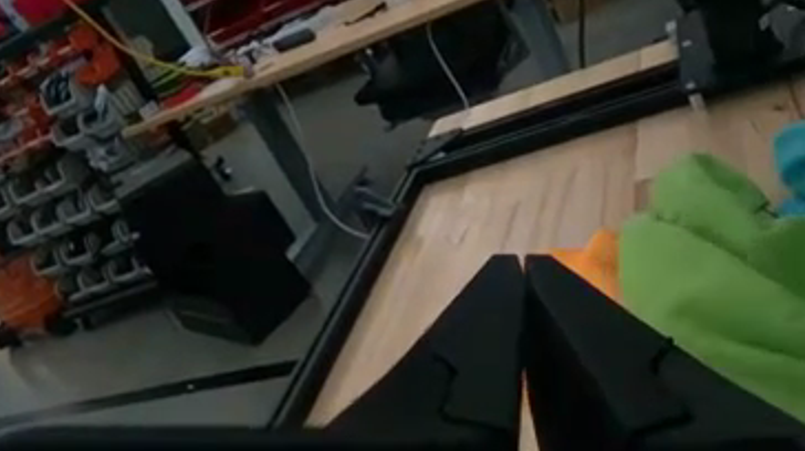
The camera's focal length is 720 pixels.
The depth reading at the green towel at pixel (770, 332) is 30.1 centimeters.
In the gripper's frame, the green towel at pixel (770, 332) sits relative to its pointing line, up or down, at 11.2 centimeters down.
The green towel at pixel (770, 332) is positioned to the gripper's right.
